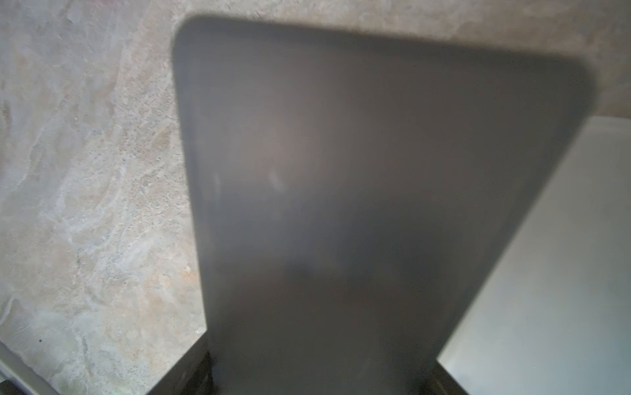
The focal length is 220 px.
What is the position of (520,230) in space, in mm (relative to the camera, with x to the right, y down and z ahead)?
(108, 10, 112)

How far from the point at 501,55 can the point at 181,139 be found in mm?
198

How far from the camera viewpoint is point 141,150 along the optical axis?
0.175 m

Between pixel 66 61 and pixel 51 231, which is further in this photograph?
pixel 51 231

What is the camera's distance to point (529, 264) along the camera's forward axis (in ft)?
0.367

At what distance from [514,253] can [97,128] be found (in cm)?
30.3

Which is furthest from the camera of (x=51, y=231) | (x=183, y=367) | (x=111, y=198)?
(x=51, y=231)

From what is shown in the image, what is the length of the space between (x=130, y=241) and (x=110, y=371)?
0.401 feet

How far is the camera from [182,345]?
7.04 inches

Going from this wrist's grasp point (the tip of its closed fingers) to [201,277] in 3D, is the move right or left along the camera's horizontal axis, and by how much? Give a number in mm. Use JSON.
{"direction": "left", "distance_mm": 79}

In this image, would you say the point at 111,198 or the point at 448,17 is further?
the point at 111,198

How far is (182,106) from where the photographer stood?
16.2cm

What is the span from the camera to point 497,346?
118mm

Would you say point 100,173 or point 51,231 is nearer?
point 100,173

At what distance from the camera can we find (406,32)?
4.72 inches

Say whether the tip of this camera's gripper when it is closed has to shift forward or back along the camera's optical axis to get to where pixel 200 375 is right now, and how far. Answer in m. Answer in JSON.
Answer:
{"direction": "back", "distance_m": 0.024}

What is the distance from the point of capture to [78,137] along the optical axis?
0.193m

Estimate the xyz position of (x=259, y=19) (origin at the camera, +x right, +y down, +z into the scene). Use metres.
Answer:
(-0.030, -0.112, 0.141)

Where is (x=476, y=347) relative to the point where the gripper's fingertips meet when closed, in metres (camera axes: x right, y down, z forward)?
(0.092, 0.020, 0.026)

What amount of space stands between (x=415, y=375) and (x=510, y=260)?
0.275 feet

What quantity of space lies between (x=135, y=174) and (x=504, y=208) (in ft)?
0.817

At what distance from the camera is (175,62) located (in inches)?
6.32

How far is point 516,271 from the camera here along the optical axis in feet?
0.372

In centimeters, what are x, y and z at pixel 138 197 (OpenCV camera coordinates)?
(-13.6, -0.8, 17.9)

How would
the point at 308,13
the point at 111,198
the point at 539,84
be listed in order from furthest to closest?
the point at 111,198, the point at 308,13, the point at 539,84

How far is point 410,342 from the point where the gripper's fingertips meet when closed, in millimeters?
70

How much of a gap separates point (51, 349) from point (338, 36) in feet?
1.230
